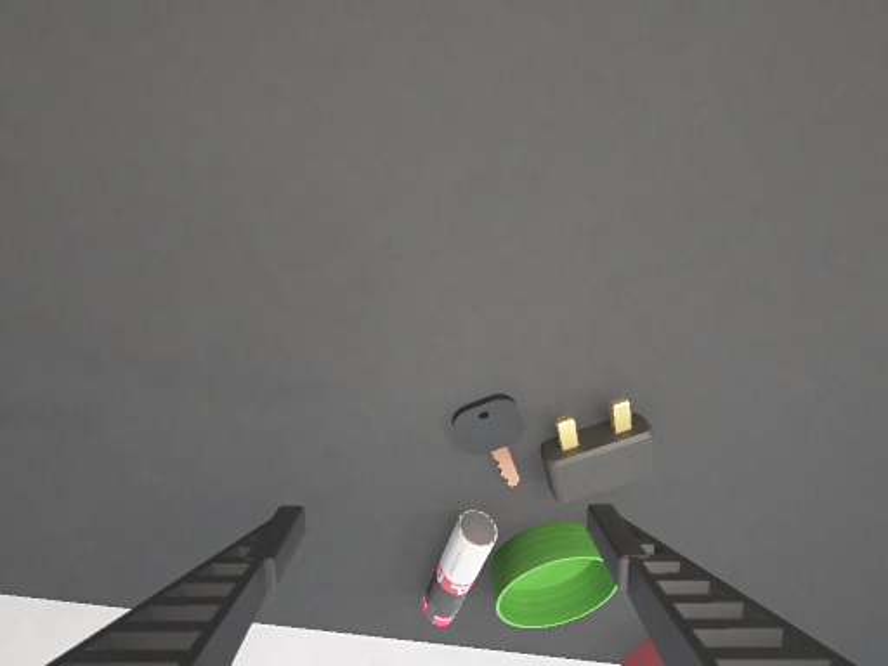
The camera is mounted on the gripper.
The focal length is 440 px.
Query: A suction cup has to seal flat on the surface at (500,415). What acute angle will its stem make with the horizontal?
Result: 90 degrees.
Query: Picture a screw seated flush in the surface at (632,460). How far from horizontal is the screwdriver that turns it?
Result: 90 degrees.
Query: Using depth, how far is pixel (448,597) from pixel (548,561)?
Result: 5 cm.
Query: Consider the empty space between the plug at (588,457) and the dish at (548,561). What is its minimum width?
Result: 3 cm.
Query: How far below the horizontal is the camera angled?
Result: 57 degrees.
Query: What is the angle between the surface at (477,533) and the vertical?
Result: 1 degree.
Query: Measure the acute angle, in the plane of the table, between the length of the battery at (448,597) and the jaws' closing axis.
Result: 74 degrees.
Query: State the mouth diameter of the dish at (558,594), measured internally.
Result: 6 cm.
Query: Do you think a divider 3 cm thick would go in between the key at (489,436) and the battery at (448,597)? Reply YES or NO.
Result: NO.
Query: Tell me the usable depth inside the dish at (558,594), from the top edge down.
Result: 2 cm.
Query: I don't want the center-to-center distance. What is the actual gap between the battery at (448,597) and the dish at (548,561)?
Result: 1 cm.
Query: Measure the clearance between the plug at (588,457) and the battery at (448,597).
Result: 3 cm.
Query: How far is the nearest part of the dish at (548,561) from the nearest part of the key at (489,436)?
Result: 4 cm.
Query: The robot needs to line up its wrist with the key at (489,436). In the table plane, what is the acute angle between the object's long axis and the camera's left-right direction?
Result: 70 degrees.
